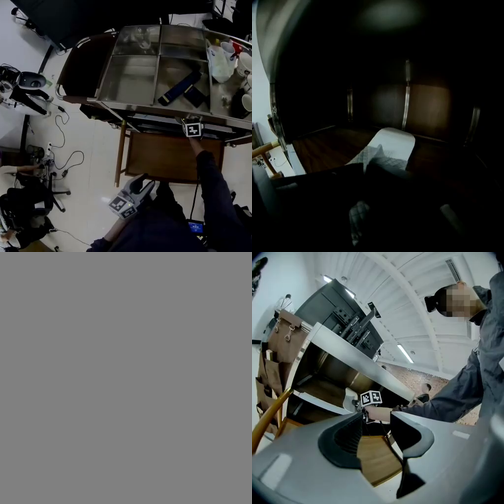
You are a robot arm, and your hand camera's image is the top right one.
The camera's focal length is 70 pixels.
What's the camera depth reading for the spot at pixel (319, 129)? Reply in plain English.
Seen from the camera, the spot at pixel (319, 129) lies at a depth of 0.315m.
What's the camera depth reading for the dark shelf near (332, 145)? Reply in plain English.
Seen from the camera, the dark shelf near (332, 145) lies at a depth of 0.209m.
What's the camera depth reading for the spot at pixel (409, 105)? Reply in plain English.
Seen from the camera, the spot at pixel (409, 105) lies at a depth of 0.338m.
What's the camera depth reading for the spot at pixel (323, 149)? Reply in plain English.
Seen from the camera, the spot at pixel (323, 149) lies at a depth of 0.180m.
